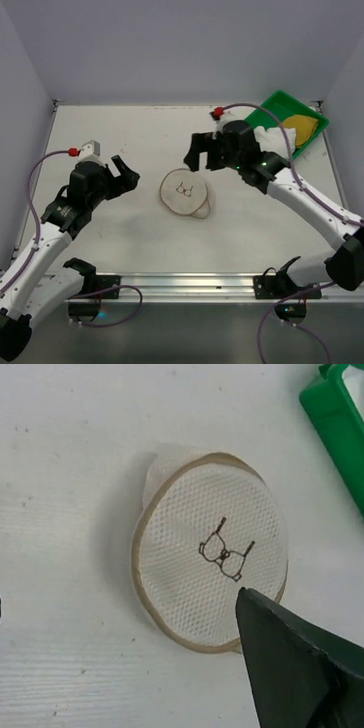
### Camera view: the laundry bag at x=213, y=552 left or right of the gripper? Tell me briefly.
Going by the photo, right.

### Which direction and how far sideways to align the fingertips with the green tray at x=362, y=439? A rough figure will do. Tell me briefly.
Approximately 10 in to the right.

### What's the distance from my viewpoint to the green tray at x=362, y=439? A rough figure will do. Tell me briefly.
Looks like 19 in.

